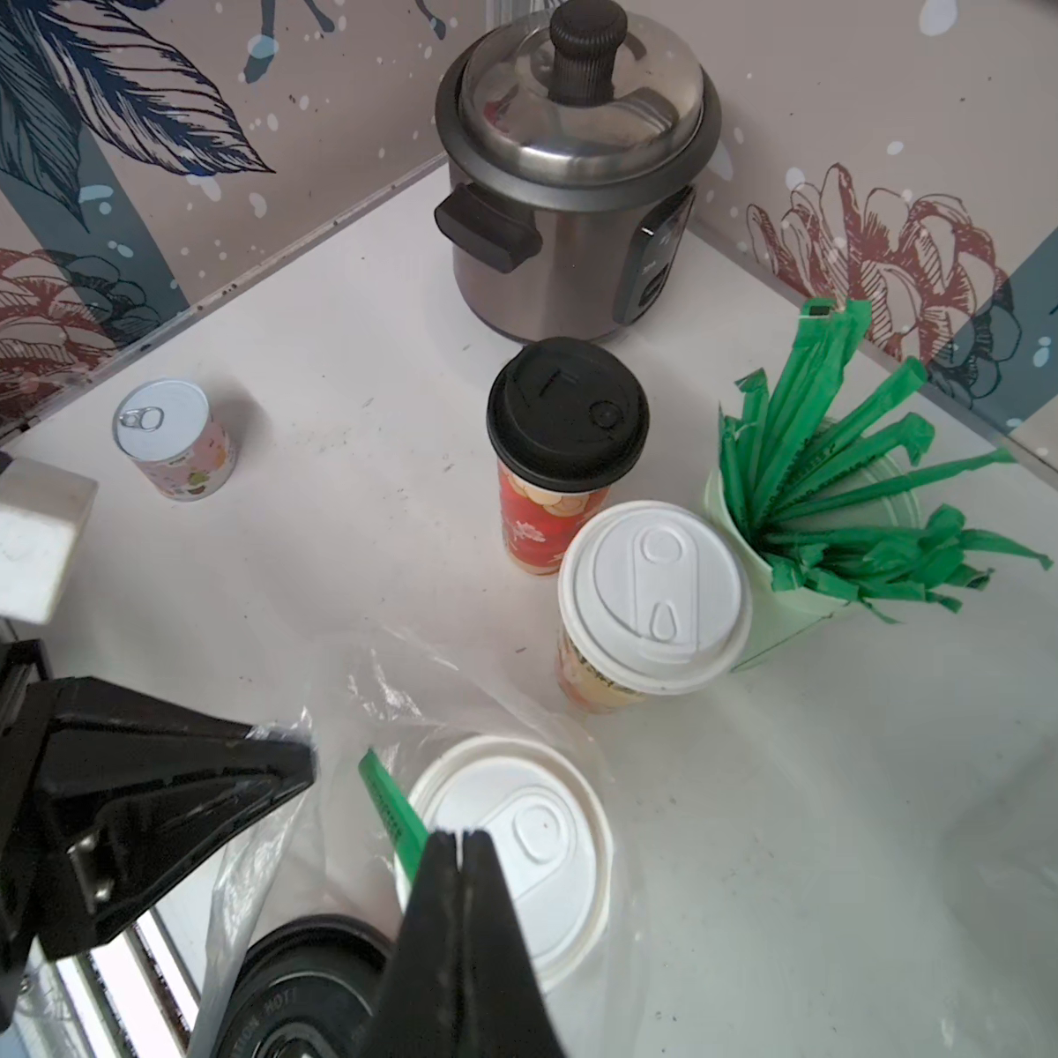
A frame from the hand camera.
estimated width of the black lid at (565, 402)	8.5 cm
